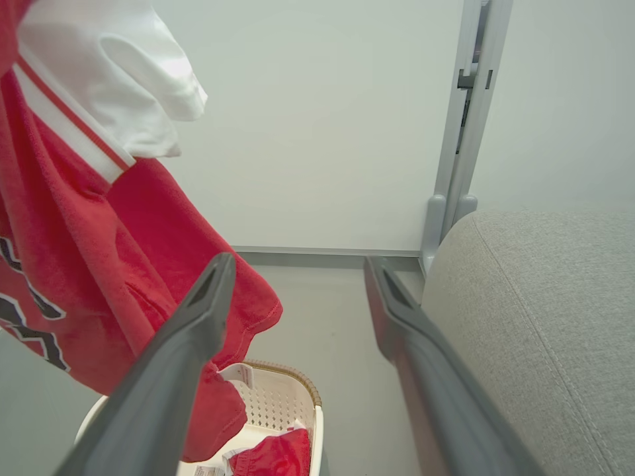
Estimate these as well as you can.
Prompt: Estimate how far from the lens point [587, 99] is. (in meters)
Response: 0.638 meters from the camera.

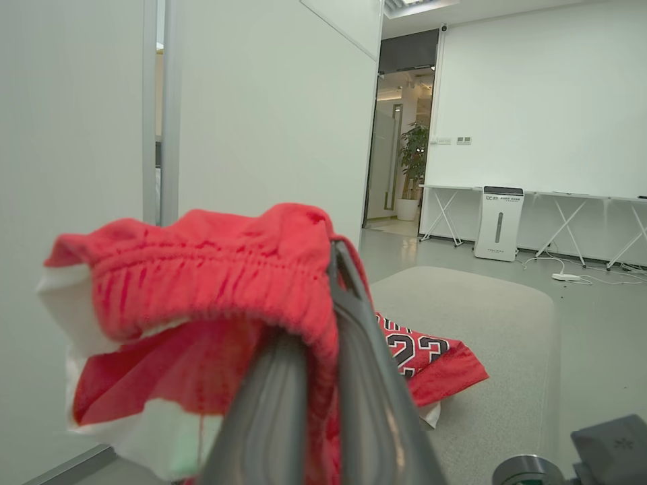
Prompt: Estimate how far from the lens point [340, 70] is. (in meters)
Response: 1.170 meters from the camera.

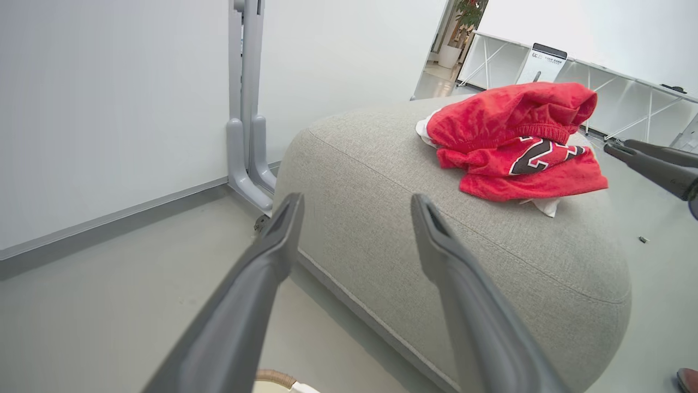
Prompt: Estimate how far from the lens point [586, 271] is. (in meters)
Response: 0.287 meters from the camera.

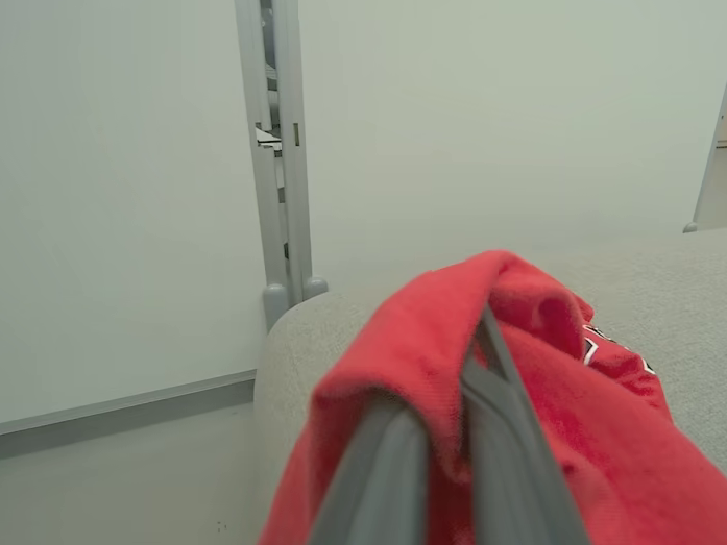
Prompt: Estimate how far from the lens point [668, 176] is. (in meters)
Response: 1.046 meters from the camera.

